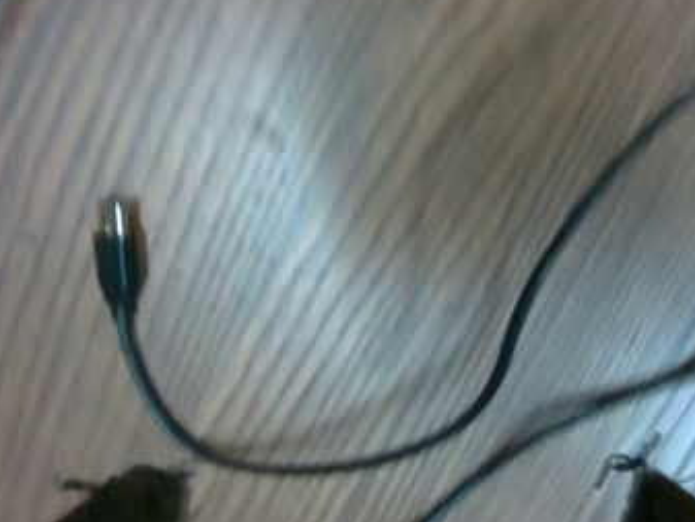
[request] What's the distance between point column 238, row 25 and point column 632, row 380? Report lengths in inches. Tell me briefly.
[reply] Estimated: 8.3 inches.
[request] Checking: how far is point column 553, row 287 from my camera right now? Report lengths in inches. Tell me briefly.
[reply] About 10.4 inches from the camera.
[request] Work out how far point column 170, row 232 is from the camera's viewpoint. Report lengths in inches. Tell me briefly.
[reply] Somewhere near 10.7 inches.
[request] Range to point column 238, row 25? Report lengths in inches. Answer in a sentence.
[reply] The camera is 10.0 inches from point column 238, row 25.
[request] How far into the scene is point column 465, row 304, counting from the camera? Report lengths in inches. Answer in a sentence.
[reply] It's about 10.6 inches away.
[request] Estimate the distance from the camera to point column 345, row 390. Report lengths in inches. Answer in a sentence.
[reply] Its depth is about 11.0 inches.
